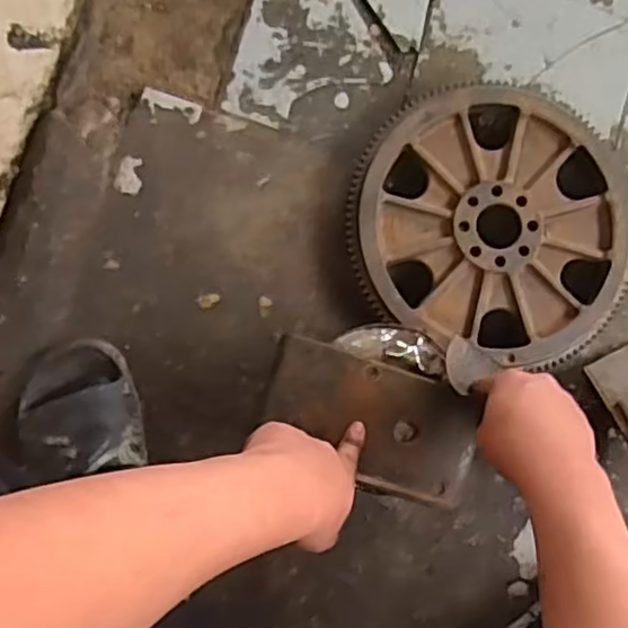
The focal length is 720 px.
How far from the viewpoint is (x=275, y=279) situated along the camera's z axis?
2.623ft

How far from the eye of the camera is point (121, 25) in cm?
82.9

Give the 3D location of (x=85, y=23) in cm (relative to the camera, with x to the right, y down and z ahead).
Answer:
(-23.4, -29.6, 81.8)

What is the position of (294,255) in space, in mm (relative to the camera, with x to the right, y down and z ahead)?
(-19, -61, 801)

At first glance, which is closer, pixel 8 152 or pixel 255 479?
pixel 255 479

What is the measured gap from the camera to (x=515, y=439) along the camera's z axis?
0.495m

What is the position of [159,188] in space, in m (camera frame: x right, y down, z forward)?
(-0.160, -0.127, 0.797)

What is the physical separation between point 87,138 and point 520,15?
48.8cm

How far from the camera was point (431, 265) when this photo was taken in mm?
775

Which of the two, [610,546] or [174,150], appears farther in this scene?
[174,150]

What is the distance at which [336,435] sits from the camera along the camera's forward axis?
614 millimetres

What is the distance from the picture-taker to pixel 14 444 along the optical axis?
73.4 cm

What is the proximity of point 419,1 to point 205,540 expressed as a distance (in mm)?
683

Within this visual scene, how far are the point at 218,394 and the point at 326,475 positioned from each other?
31.1 centimetres

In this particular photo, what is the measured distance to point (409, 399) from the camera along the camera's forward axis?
0.631m

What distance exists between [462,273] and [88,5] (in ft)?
1.566

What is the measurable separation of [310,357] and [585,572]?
29.2cm

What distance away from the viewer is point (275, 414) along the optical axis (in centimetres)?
62.7

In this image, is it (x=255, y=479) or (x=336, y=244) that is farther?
(x=336, y=244)

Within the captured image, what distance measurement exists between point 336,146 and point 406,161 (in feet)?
0.265

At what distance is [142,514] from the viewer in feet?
1.108
